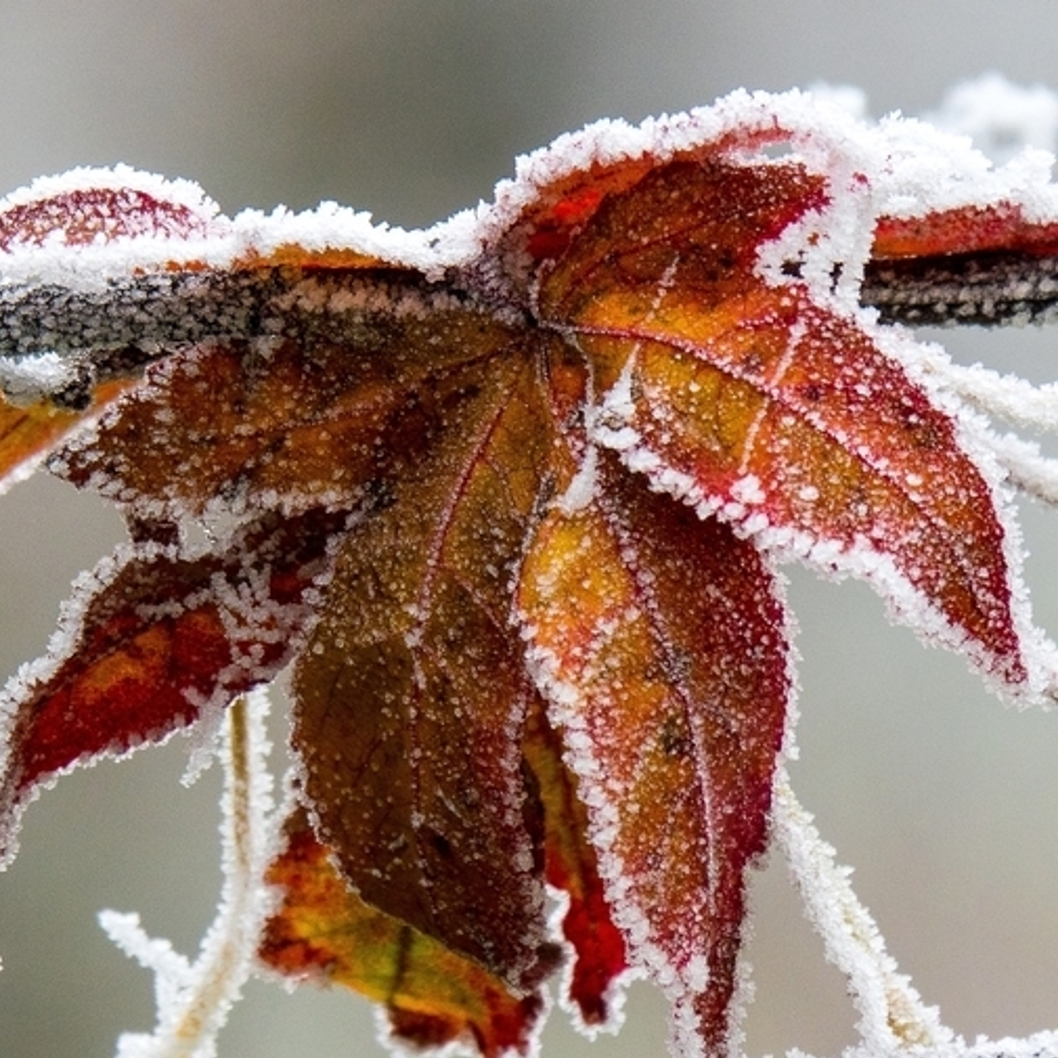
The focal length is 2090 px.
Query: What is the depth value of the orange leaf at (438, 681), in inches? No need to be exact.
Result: 6 inches
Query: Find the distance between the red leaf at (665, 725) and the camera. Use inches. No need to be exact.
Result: 6 inches
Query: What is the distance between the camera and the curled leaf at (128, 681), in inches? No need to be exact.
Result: 6 inches
